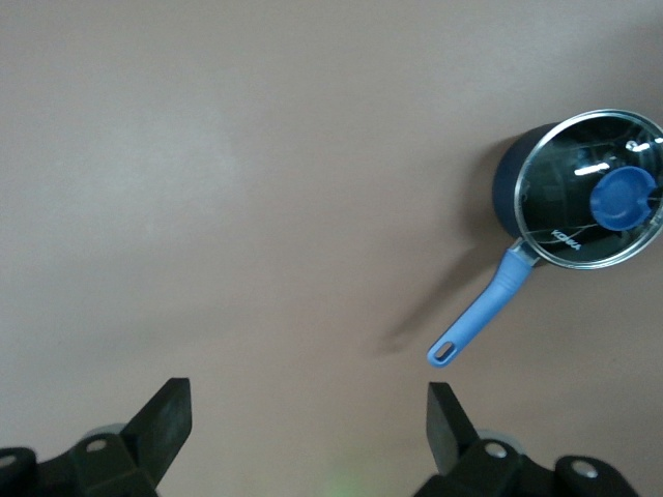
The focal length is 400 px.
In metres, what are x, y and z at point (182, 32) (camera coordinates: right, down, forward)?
(-0.181, -0.262, 0.474)

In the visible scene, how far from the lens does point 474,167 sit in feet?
1.662

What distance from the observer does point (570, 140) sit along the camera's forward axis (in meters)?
0.417

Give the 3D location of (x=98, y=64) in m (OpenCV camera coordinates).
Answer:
(-0.287, -0.229, 0.484)

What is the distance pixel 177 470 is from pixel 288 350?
278 millimetres

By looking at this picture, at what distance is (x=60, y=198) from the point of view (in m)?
0.524

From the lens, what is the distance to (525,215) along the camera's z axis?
0.440m

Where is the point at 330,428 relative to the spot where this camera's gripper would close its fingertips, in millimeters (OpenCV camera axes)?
(5, 202, 439)

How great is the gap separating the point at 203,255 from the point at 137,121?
18.6cm

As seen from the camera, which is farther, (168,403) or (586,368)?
(586,368)

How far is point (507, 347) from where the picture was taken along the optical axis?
566mm

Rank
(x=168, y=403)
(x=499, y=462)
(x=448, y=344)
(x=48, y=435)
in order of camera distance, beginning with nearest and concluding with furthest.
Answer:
(x=499, y=462) < (x=168, y=403) < (x=448, y=344) < (x=48, y=435)

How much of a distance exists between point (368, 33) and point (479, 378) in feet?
1.589

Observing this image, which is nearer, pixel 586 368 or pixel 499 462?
pixel 499 462

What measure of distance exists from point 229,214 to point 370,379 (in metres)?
0.306

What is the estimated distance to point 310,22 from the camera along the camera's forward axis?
1.538 ft

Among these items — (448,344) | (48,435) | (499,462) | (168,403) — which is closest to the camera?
(499,462)

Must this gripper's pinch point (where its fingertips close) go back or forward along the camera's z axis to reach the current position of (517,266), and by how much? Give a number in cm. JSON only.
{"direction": "forward", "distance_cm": 29.2}

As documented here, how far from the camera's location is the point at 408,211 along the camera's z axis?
52.1 cm

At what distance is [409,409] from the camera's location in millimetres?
593

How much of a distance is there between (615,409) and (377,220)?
45.6 cm

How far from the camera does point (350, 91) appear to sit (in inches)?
19.17

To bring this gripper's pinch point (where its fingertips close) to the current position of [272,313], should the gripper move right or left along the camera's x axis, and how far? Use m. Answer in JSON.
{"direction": "left", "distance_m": 0.076}

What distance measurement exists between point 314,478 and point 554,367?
15.77 inches

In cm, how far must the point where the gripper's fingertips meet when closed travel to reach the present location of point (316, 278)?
38.2

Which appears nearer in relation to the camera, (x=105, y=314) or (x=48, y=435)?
(x=105, y=314)

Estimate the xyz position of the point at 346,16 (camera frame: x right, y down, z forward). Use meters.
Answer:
(0.014, -0.278, 0.467)
